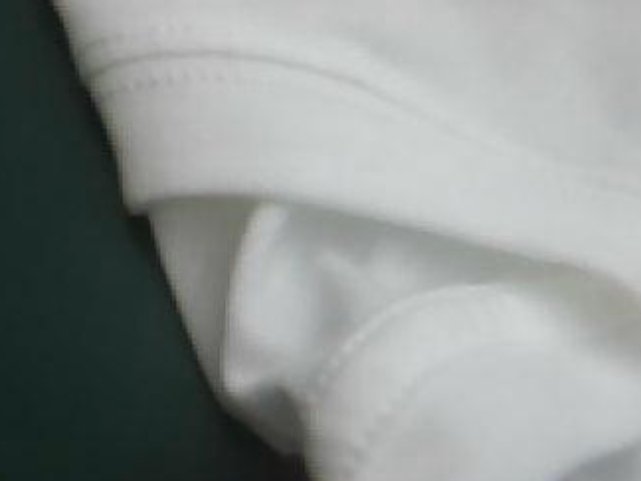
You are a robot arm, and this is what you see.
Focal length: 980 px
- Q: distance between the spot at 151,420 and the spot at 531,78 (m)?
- 0.073 m.
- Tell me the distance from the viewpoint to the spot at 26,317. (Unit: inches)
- 5.1 in.
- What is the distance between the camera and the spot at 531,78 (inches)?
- 5.7 in.
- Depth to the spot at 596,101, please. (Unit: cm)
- 14.4 cm.
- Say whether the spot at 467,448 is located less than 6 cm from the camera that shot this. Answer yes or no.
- No.
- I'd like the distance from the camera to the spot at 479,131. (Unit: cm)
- 13.8 cm.
